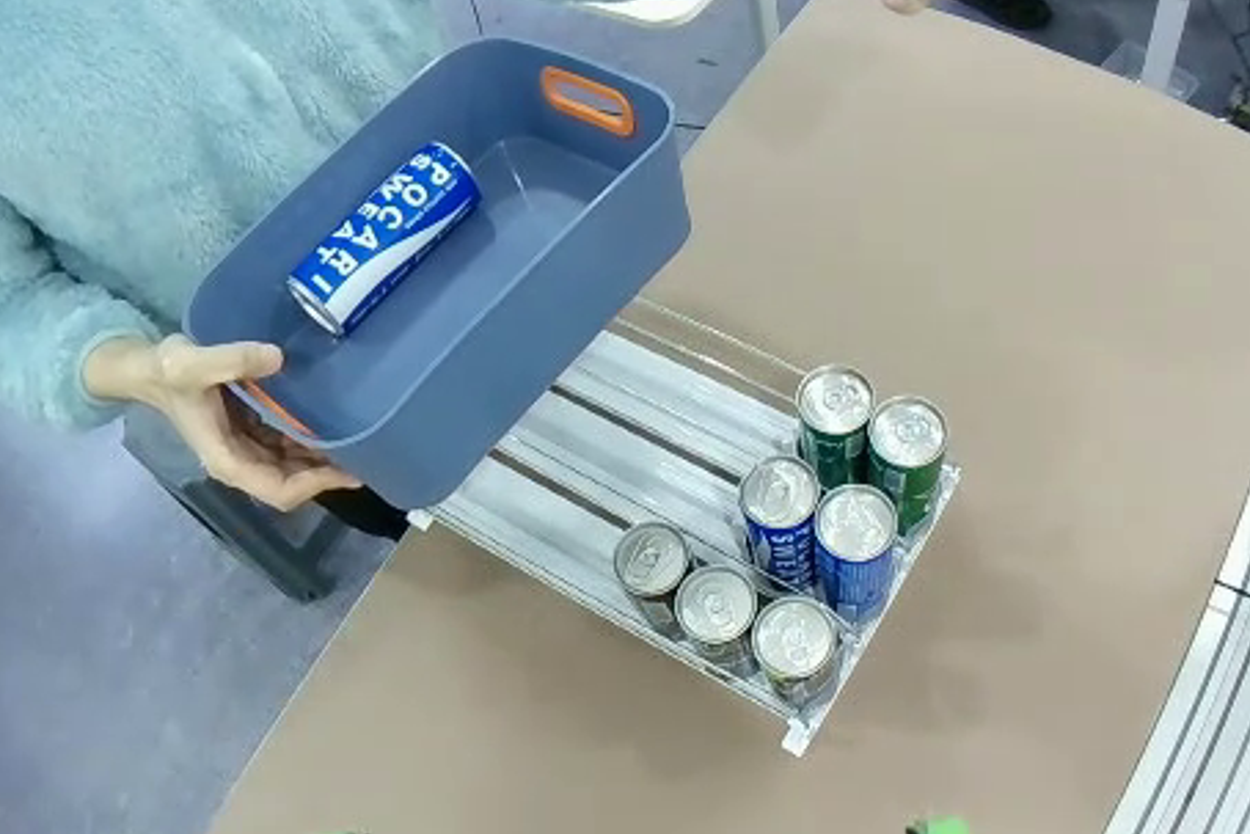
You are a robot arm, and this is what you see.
Q1. A vertical line sweeps across the photo from left to right. Which does it reach last, the dark can located at (777,499) or the blue can located at (384,238)?
A1. The dark can

Q2. Suppose this picture is shown in an ordinary, unmirrored preview. Does the blue can located at (384,238) appear on the left or right side of the dark can located at (777,499)?
A2. Left

